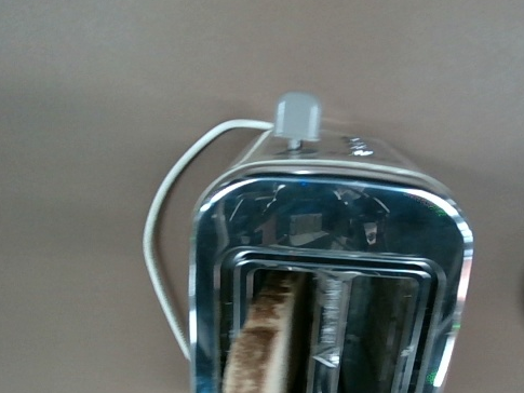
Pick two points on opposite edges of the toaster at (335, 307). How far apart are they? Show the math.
Physical size ≈ 15.1 cm
Edge pixels: (189, 291), (459, 321)
Size in the image = sqrt((459 - 189)^2 + (321 - 291)^2) = 272 px
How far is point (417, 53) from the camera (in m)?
0.35
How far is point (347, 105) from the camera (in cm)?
36.0
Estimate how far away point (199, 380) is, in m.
0.24
